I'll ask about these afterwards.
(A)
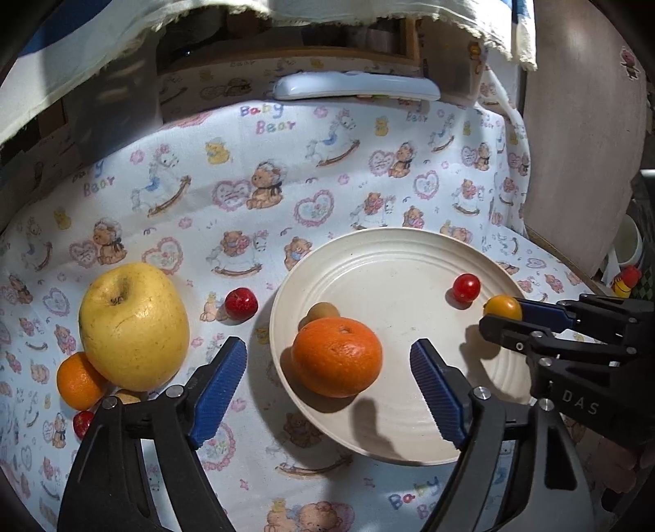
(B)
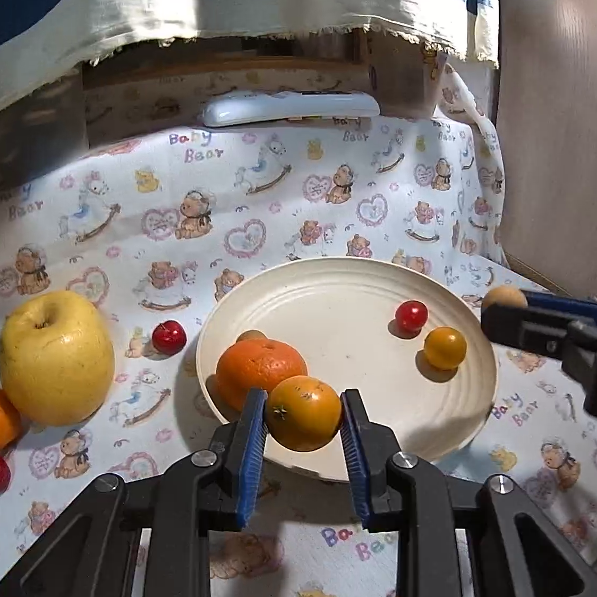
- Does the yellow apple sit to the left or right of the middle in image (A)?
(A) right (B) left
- B
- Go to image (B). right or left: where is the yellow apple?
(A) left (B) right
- A
